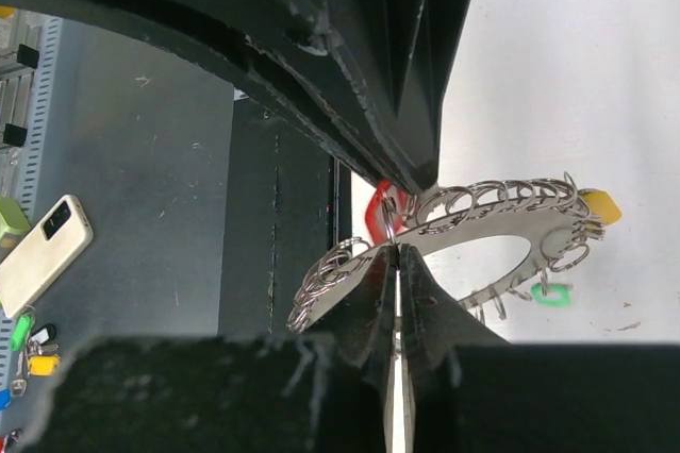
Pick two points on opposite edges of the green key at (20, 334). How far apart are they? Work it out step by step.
Physical size ≈ 5.0 cm
Endpoints: (14, 351), (28, 315)
Apparent size = √((28 − 14)² + (351 − 315)²) = 39 px
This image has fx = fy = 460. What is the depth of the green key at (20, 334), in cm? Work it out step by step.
Distance from the camera = focal length × physical size / apparent size = 460 × 5.0 / 39 = 59.0 cm
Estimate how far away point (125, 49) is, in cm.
61.6
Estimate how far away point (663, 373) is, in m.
0.03
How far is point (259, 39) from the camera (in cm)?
8.8
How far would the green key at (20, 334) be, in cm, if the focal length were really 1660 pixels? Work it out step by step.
Distance from the camera = focal length × physical size / apparent size = 1660 × 5.0 / 39 = 212.8 cm
